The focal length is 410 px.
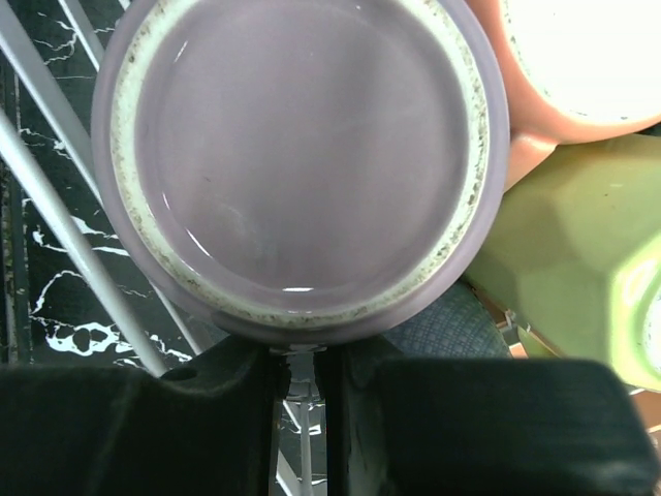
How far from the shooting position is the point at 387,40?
0.074 metres

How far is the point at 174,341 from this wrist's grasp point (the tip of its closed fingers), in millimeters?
156

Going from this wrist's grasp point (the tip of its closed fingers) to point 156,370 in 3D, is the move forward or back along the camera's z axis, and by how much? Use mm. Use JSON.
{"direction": "back", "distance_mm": 43}

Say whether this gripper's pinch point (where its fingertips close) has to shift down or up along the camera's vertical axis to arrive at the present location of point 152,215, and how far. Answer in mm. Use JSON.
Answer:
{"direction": "up", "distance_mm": 24}

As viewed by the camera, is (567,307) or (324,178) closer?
(324,178)

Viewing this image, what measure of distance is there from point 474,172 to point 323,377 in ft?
0.178

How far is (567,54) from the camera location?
0.097 meters

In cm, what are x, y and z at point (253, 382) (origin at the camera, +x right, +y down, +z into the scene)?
(-1.3, 2.3, 7.0)

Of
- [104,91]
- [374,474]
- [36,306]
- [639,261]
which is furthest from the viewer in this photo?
[36,306]

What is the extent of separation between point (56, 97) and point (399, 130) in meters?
0.103

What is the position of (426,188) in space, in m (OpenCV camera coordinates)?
(0.018, -0.012, 0.079)

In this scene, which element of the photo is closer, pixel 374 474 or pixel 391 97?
pixel 374 474

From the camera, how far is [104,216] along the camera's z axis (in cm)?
23.3

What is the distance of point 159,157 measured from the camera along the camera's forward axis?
0.078 meters

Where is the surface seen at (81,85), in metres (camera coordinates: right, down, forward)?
(-0.130, -0.086, 0.208)

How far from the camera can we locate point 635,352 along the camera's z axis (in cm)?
10.4

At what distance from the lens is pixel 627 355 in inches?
4.14

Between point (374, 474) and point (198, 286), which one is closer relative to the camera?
point (374, 474)

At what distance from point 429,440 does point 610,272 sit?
0.096 metres

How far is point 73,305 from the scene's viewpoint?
0.821 feet

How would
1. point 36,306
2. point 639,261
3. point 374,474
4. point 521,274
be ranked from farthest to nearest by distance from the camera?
point 36,306
point 521,274
point 639,261
point 374,474

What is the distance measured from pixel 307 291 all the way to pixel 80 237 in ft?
0.184

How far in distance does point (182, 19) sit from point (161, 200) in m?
0.033

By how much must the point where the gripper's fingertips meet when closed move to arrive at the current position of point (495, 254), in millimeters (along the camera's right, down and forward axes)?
(65, -16, -8)

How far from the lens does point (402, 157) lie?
0.079m

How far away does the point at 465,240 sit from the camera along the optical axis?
0.260 feet

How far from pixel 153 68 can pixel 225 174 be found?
0.022 m
